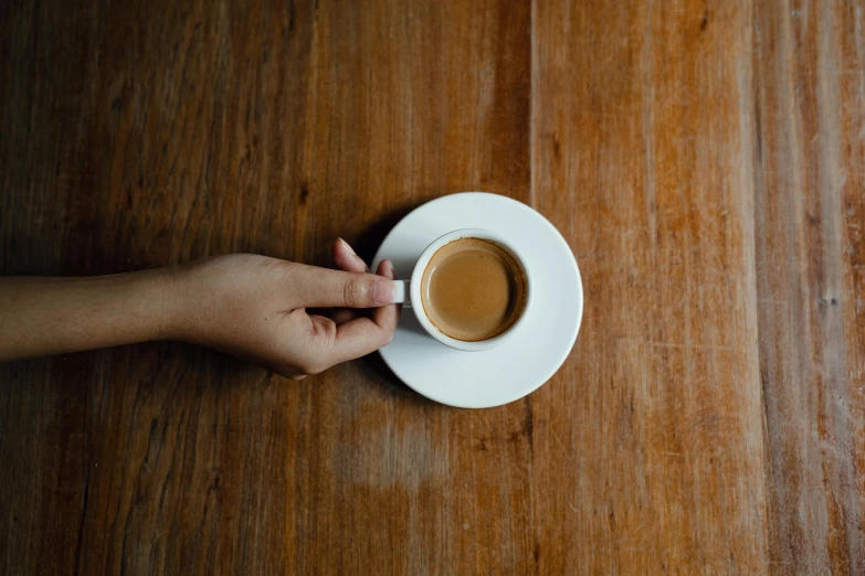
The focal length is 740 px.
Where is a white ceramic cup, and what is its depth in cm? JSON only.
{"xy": [417, 276], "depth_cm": 45.9}
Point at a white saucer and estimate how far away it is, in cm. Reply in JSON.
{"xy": [531, 336], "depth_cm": 48.7}
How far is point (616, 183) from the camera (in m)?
0.533
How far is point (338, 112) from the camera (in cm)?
53.9
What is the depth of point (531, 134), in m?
0.536
